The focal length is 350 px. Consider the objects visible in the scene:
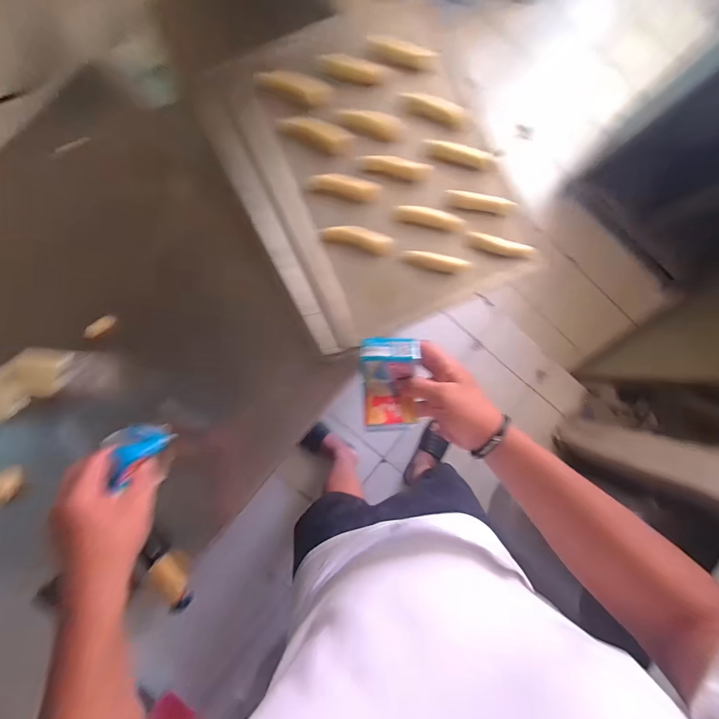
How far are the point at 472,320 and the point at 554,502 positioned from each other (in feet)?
4.08

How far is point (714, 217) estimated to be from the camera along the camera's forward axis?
4.607 ft

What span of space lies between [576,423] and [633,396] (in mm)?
494

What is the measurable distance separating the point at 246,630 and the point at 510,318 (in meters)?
1.39

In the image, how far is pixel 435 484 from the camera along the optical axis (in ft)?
2.40

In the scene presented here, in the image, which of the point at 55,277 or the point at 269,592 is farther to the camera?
the point at 269,592

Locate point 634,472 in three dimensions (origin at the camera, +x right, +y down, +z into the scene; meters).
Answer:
(0.819, 0.335, 0.992)

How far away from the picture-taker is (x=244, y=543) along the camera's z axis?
3.486 ft

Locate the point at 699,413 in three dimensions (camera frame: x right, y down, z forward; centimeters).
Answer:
(132.9, 20.9, 128.5)

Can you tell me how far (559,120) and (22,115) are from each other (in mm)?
2274

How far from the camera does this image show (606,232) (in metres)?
1.58

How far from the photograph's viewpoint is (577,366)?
1.68 meters

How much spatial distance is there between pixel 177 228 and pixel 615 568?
0.73 m

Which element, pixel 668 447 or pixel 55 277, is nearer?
pixel 55 277

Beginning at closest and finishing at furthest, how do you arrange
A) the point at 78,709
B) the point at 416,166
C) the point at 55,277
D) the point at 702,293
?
1. the point at 78,709
2. the point at 416,166
3. the point at 55,277
4. the point at 702,293

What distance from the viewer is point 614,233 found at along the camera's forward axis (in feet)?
5.00

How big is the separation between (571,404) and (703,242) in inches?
39.09

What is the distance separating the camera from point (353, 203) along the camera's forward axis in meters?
0.54

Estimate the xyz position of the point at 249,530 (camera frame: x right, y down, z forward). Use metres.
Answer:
(-0.327, 0.516, 1.079)

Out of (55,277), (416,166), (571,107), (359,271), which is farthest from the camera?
(571,107)

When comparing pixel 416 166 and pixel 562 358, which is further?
pixel 562 358

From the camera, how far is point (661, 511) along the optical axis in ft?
2.93

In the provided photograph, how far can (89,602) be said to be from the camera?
34.4cm
